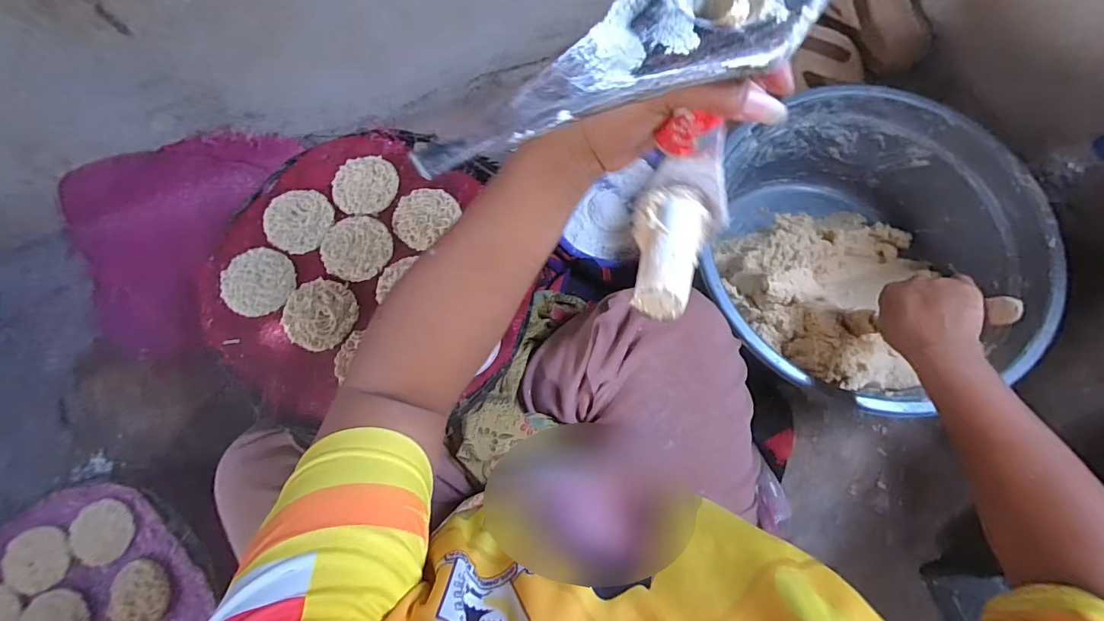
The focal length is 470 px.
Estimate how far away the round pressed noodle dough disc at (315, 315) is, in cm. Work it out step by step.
Opposite edges: (281, 315), (358, 315)
True size ≈ 8.4 cm
Size in pixels = 358 - 281 = 77 px
Depth = focal length × true size / size in pixels = 470 × 8.4 / 77 = 51.3 cm
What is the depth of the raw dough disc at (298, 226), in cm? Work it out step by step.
Opposite edges: (262, 222), (333, 222)
True size ≈ 8.2 cm
Size in pixels = 333 - 262 = 71 px
Depth = focal length × true size / size in pixels = 470 × 8.2 / 71 = 54.3 cm
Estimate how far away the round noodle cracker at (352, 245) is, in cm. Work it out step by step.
Opposite edges: (320, 249), (393, 249)
True size ≈ 8.4 cm
Size in pixels = 393 - 320 = 73 px
Depth = focal length × true size / size in pixels = 470 × 8.4 / 73 = 54.1 cm
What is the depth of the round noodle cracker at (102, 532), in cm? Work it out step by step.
Opposite edges: (102, 498), (102, 566)
True size ≈ 8.3 cm
Size in pixels = 566 - 498 = 68 px
Depth = focal length × true size / size in pixels = 470 × 8.3 / 68 = 57.4 cm
